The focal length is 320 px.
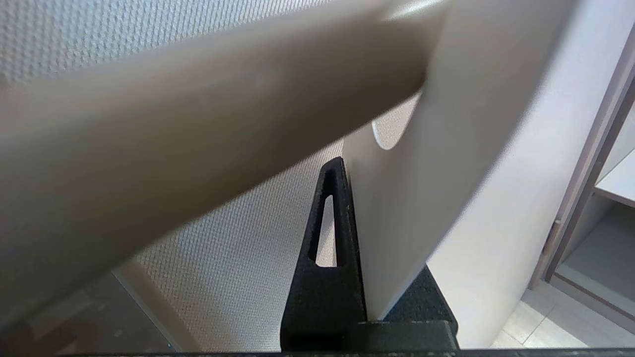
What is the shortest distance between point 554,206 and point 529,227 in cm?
15.2

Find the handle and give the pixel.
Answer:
(198,129)

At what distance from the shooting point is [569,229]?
88.9 centimetres

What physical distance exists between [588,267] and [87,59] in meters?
1.360

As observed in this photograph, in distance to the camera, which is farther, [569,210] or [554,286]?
[554,286]

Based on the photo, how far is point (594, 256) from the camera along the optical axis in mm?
1048

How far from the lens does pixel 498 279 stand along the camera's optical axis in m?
0.666

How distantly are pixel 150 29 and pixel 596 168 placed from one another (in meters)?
0.961

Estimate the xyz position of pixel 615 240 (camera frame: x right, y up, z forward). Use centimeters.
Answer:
(100.2, -19.4, 107.8)

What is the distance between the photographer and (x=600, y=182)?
800mm

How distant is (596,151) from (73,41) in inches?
37.10

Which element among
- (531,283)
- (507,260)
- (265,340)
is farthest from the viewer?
(531,283)

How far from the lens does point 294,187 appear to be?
15.9 cm

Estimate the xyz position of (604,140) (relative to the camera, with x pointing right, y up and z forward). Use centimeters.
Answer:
(63.6, 9.6, 71.2)

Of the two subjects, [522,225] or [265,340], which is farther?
[522,225]

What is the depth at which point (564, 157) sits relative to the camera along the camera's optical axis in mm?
635

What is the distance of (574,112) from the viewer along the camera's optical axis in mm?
558

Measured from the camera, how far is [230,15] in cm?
13.2
